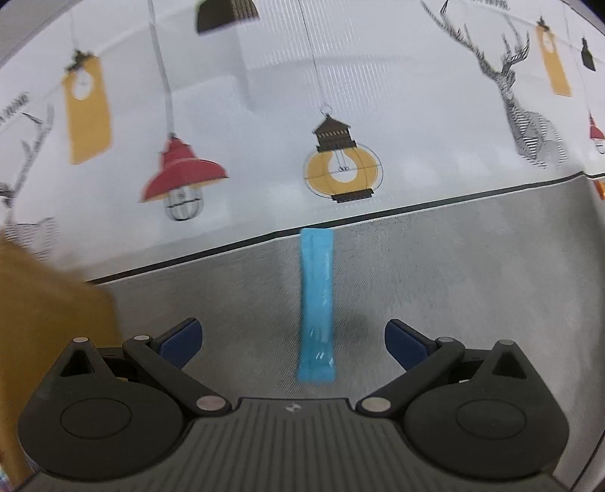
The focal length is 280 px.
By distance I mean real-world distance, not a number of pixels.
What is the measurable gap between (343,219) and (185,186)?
0.428ft

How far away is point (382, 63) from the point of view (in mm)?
203

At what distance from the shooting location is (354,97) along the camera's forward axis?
0.699ft

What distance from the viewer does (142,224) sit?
21.5 centimetres

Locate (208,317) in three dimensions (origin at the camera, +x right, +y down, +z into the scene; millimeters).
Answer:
(-62, 46, 191)

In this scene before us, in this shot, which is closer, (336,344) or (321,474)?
(321,474)

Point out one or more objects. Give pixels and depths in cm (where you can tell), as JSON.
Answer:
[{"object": "brown cardboard box", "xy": [45, 333]}, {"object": "long light-blue snack stick", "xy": [316, 303], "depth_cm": 18.6}]

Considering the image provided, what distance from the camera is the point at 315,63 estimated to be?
0.658 feet

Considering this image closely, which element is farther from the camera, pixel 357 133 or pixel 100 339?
pixel 357 133

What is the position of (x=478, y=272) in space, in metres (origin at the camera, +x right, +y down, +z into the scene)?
(0.143, 0.015, 0.185)

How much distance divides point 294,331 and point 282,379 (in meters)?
0.03

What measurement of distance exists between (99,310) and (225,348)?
0.11 meters

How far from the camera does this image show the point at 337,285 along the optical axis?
192 mm

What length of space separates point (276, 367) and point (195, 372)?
0.06m

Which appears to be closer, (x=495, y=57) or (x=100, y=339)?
(x=100, y=339)

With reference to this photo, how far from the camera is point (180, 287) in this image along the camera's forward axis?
201 mm

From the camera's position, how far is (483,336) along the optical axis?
167mm

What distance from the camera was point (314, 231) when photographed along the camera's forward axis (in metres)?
0.21
